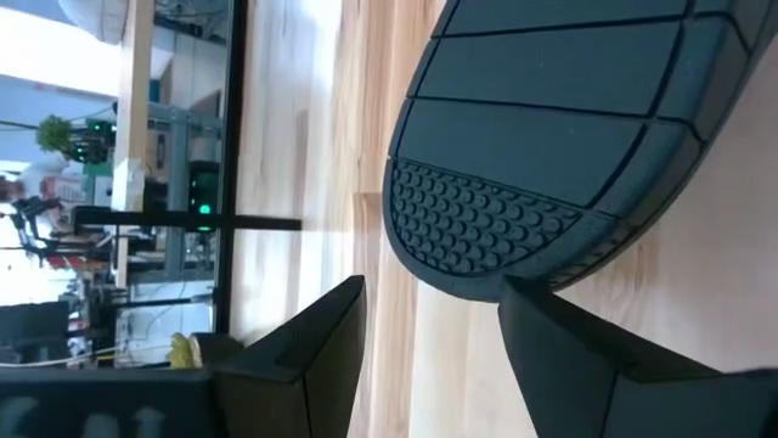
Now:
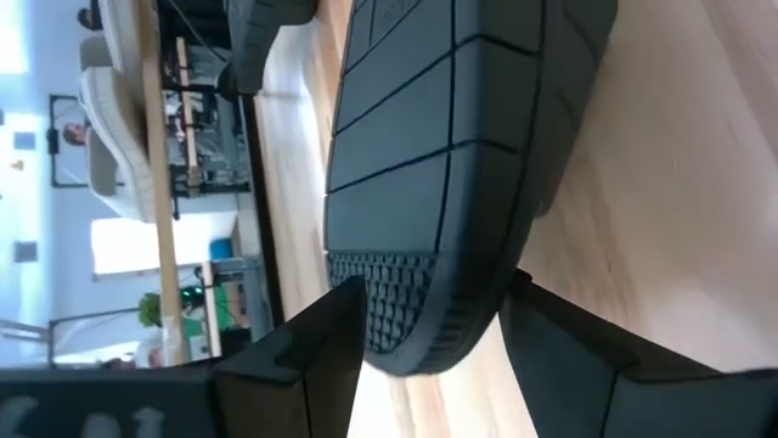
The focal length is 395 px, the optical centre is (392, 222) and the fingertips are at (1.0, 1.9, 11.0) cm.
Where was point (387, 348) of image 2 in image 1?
[464, 272]
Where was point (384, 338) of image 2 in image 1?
[465, 262]
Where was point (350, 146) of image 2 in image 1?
[464, 59]
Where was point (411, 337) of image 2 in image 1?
[508, 270]
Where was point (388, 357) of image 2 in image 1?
[461, 279]
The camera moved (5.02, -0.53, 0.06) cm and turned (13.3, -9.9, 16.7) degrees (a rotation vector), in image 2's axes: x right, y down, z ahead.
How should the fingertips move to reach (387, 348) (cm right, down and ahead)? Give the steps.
In image 1: (464, 272)
Lens distortion: small
With the camera's turn undone = (464, 272) rotated by (-13.3, 9.9, -16.7) degrees = (570, 337)
Shift in x = 570 - 387 = 183 px
Pixels from centre = 570 - 392 = 178 px
Depth = (focal length * move right - pixels from centre * move ahead) / shift = (395 * 5.02 - 178 * 0.06) / 183 = (1982.9 - 10.68) / 183 = 1972.22 / 183 = 10.8 cm
Right of the camera = (x - centre x) * depth / focal length = (387 - 392) * 10.8 / 395 = -0.1 cm
Down from the camera = (y - centre y) * depth / focal length = (348 - 222) * 10.8 / 395 = 3.4 cm
Offset = (right, down, depth) - fingertips = (-0.1, 3.4, 10.8) - (1.0, 1.9, 11.0) = (-1.1, 1.5, -0.2) cm
Between the fingers? maybe
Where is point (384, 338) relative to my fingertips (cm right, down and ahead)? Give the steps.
In image 1: (465, 262)
Lens distortion: small
With the camera's turn undone = (465, 262) rotated by (-13.3, 9.9, -16.7) degrees = (567, 326)
Shift in x = 567 - 384 = 183 px
Pixels from centre = 567 - 392 = 175 px
Depth = (focal length * move right - pixels from centre * move ahead) / shift = (395 * 5.02 - 175 * 0.06) / 183 = (1982.9 - 10.5) / 183 = 1972.4 / 183 = 10.8 cm
Right of the camera = (x - centre x) * depth / focal length = (384 - 392) * 10.8 / 395 = -0.2 cm
Down from the camera = (y - centre y) * depth / focal length = (338 - 222) * 10.8 / 395 = 3.2 cm
Offset = (right, down, depth) - fingertips = (-0.2, 3.2, 10.8) - (1.0, 1.9, 11.0) = (-1.2, 1.3, -0.2) cm
Between the fingers? maybe
